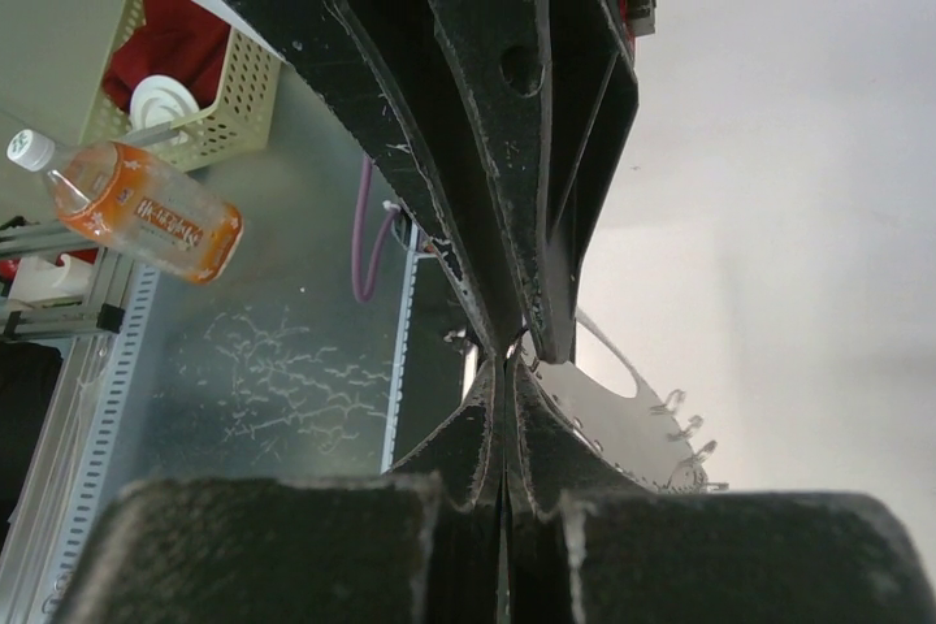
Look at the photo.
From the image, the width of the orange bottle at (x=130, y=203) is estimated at 94 mm.
